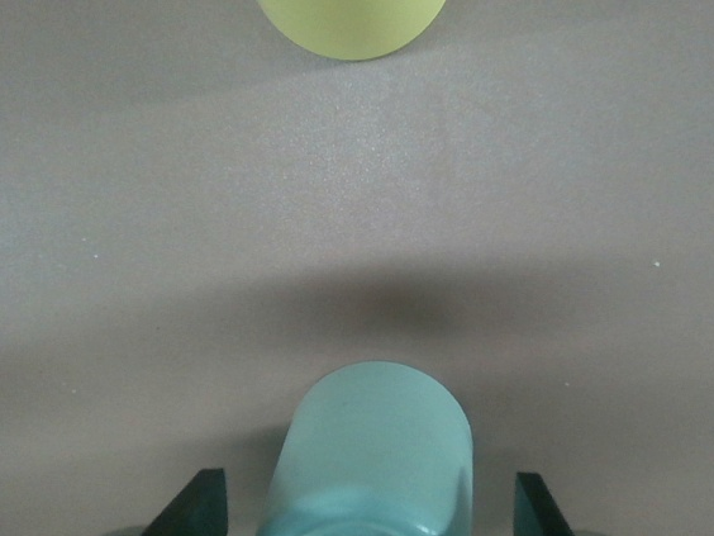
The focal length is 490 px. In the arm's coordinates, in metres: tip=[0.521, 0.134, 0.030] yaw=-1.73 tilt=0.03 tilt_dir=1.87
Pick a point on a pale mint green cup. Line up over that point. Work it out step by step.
Pale mint green cup: pixel (367, 501)
Spot straight below the gripper: (376, 484)
Offset right in the image ≈ 0.003 m
Offset up in the image ≈ 0.020 m, ignoring height (the point only appears below the landing spot because of the viewpoint)
Image right, in the arm's axes = (cos(yaw), sin(yaw)) = (cos(-1.73), sin(-1.73)) = (-0.159, -0.987)
Image up, in the arm's axes = (-sin(yaw), cos(yaw)) = (0.987, -0.159)
Move = offset right × image right + offset up × image up = 0.003 × (-0.159, -0.987) + 0.020 × (0.987, -0.159) = (0.019, -0.006) m
New position = tip + move = (0.521, 0.134) + (0.019, -0.006) = (0.540, 0.128) m
Length of the move = √(0.019² + (-0.006)²) = 0.01992 m
Lined up before the move (within 0.02 m)? 0.01992 < 0.02, so yes
